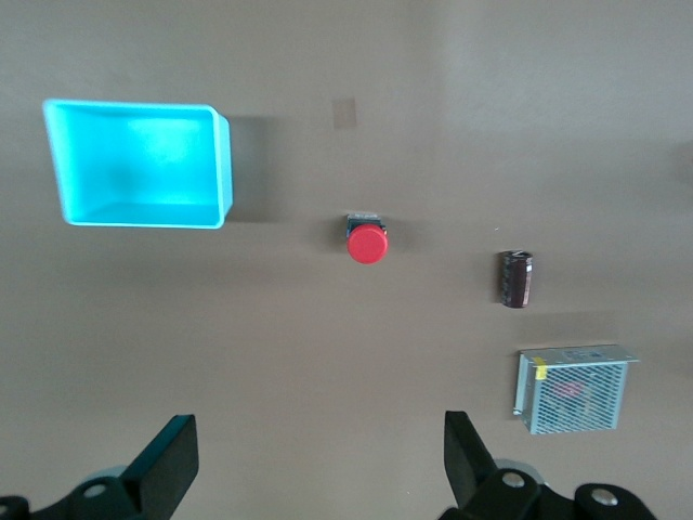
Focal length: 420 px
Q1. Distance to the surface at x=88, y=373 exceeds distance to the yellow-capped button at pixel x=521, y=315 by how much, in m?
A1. not visible

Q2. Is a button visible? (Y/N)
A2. Y

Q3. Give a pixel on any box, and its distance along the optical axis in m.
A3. x=140, y=164, 0.452 m

